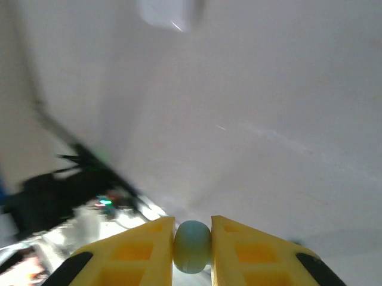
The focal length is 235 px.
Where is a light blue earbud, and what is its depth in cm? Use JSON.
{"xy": [192, 251], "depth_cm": 8.1}
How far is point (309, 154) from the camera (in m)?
0.167
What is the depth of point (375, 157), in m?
0.140
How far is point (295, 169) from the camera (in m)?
0.178
